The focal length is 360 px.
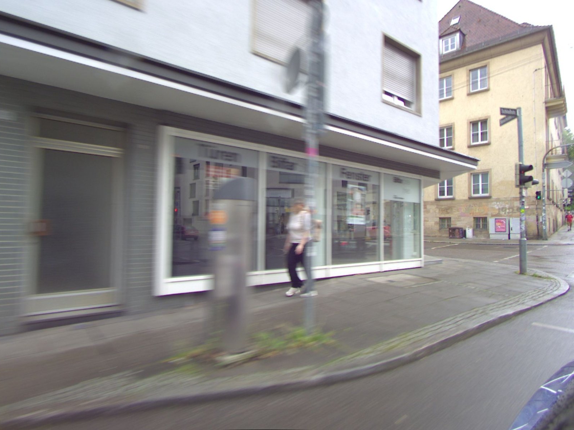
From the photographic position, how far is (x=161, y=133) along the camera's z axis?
5.17 metres

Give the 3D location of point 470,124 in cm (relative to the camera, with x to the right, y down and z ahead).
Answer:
(1365, -651, 2743)

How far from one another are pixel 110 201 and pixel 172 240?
1039 millimetres

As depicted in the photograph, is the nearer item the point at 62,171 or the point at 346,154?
the point at 62,171

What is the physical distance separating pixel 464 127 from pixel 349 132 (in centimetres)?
2475

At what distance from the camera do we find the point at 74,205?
4692 mm

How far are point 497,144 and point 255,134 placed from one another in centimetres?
2542

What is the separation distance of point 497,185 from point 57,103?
28.1m

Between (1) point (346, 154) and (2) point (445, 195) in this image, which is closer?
(1) point (346, 154)

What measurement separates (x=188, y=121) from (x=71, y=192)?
1.95m

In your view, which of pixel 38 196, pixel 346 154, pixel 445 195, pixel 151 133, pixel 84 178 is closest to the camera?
pixel 38 196

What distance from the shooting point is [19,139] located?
4046 mm

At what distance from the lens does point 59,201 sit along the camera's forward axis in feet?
15.1

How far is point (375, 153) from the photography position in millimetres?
8591

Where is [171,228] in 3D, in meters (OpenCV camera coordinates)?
(-1.75, 0.20, 5.28)

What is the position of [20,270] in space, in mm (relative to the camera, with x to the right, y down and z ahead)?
(-3149, 636, 4033)

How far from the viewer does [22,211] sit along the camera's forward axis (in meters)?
4.08

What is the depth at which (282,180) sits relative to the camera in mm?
10722

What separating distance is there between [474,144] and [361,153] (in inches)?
897

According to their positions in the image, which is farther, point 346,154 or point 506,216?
point 506,216

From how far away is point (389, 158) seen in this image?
29.4 ft

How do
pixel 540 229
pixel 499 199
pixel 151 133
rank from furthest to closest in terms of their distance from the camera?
pixel 499 199 > pixel 540 229 > pixel 151 133

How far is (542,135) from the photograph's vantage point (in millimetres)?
24415
